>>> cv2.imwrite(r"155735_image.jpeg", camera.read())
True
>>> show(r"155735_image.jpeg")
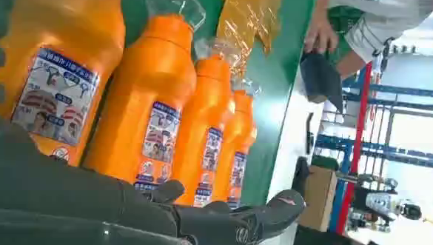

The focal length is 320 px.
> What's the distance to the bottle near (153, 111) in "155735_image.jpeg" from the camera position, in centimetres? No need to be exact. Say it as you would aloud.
twenty-nine centimetres
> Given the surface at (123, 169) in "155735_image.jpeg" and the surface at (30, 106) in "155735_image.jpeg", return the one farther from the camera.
the surface at (123, 169) in "155735_image.jpeg"
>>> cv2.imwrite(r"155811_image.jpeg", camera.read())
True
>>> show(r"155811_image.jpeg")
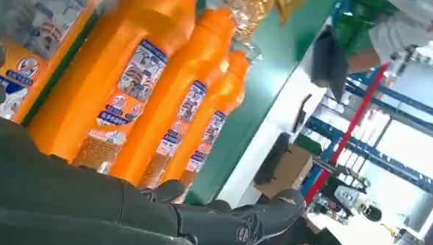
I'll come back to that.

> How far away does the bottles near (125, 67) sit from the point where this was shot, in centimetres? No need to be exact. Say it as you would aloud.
twenty-eight centimetres
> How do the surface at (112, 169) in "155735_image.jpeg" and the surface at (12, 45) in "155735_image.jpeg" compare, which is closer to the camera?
the surface at (12, 45) in "155735_image.jpeg"
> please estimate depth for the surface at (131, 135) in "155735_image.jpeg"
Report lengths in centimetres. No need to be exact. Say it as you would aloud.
twenty-seven centimetres
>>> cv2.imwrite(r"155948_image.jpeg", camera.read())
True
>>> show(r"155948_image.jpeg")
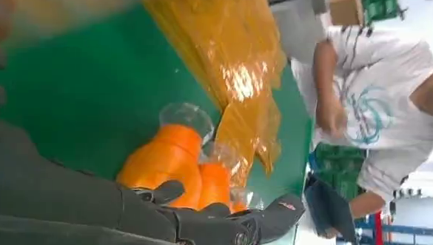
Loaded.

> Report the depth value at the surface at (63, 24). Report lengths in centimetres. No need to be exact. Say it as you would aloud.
twenty-seven centimetres
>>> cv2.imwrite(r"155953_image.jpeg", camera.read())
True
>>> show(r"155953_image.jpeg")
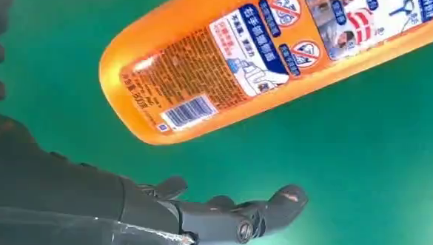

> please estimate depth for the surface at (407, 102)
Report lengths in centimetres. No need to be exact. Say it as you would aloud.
twenty-three centimetres
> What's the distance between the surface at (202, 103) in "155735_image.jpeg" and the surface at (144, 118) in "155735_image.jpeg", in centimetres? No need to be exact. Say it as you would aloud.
eleven centimetres
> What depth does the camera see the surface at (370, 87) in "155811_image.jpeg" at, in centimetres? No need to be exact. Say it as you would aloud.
two hundred fifty centimetres
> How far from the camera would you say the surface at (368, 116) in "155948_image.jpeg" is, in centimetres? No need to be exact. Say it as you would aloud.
one hundred one centimetres
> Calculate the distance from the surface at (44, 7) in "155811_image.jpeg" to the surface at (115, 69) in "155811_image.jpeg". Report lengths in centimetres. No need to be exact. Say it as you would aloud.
nine centimetres
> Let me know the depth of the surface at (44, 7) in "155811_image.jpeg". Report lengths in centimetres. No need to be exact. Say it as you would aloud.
nineteen centimetres
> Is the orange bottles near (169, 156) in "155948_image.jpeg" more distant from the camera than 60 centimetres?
no
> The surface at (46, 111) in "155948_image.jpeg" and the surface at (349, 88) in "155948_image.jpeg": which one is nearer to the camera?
the surface at (46, 111) in "155948_image.jpeg"
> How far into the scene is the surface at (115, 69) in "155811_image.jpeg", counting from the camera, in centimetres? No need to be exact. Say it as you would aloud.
twenty-eight centimetres
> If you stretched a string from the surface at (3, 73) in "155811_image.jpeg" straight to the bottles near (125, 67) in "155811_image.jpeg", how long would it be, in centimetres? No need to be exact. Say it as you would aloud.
ten centimetres
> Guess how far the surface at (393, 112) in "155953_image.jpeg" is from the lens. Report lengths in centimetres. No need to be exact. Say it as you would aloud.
twenty-four centimetres
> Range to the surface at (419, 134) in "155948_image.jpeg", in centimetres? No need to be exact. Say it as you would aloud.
ninety-six centimetres
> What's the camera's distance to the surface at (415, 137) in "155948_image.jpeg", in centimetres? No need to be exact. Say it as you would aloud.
ninety-seven centimetres
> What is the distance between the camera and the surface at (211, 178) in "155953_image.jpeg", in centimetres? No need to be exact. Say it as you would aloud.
thirty-one centimetres
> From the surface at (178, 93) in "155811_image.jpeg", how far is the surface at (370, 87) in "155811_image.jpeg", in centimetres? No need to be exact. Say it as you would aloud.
two hundred forty-nine centimetres
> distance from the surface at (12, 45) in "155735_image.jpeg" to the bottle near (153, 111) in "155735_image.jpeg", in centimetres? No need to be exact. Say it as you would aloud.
thirteen centimetres
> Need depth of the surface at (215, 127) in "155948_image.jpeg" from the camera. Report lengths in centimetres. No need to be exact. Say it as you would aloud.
forty-nine centimetres
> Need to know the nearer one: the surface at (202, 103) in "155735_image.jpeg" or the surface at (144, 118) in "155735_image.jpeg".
the surface at (144, 118) in "155735_image.jpeg"
